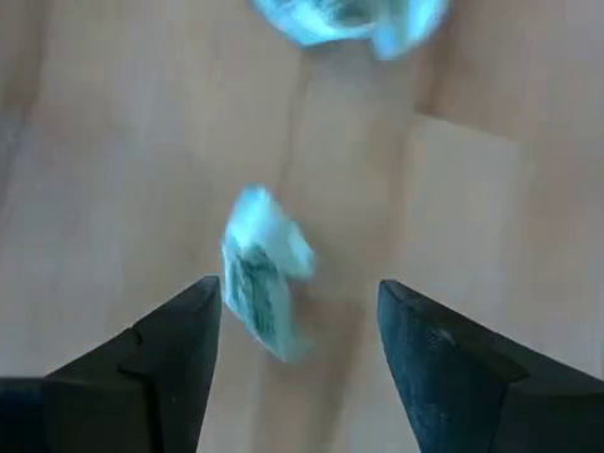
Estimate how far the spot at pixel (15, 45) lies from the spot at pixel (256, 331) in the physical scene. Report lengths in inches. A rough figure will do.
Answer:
5
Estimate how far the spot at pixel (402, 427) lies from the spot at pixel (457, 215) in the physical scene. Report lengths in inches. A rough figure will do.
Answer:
3
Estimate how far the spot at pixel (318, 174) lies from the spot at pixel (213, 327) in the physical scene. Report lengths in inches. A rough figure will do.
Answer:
3
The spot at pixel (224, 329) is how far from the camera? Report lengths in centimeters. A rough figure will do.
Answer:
13
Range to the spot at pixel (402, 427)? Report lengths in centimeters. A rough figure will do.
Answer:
14
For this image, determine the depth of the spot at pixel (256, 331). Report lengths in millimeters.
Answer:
125
